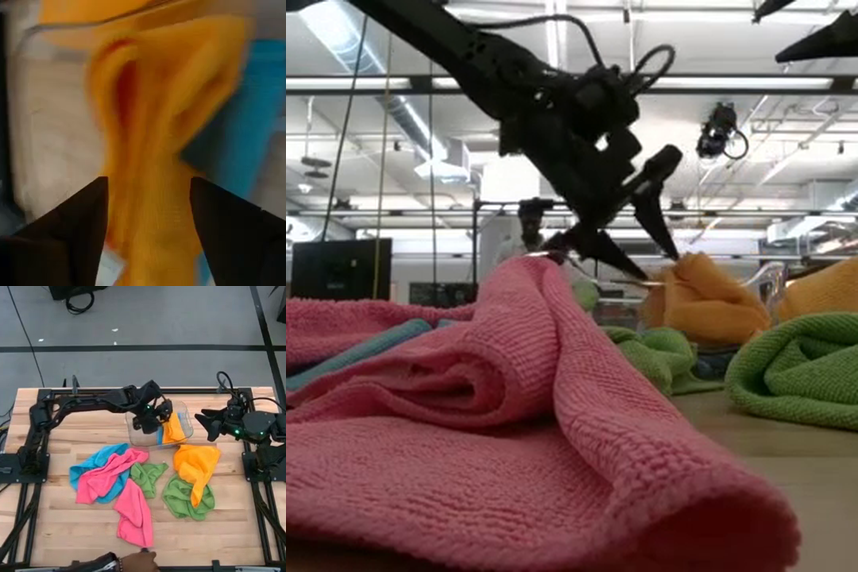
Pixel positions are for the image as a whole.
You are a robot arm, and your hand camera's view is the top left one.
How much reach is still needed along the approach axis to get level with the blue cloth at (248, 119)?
2.2 in

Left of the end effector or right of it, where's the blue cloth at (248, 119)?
Right

